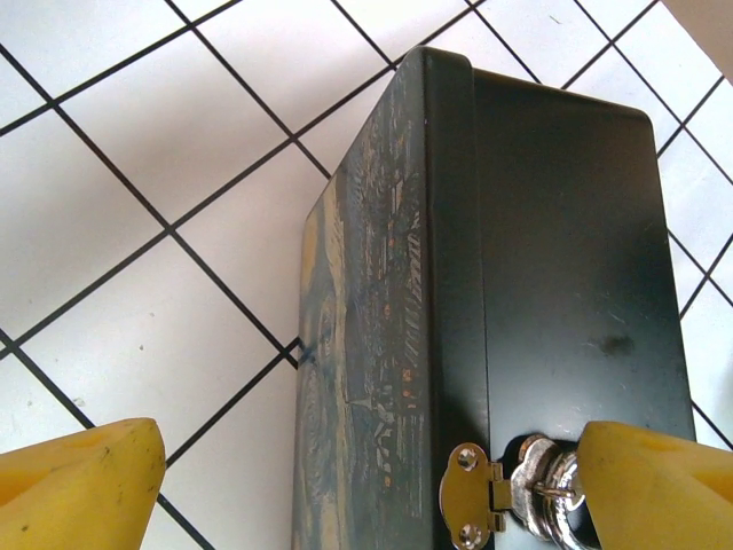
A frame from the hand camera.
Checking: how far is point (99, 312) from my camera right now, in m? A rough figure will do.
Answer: Approx. 0.25m
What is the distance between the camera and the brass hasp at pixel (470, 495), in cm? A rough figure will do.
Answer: Approx. 10cm
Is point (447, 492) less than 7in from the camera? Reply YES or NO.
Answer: YES
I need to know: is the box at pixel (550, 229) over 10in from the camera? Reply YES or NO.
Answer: NO
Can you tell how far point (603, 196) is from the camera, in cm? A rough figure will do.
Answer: Approx. 14cm
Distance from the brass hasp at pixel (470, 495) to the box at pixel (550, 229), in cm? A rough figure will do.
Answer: Approx. 7cm
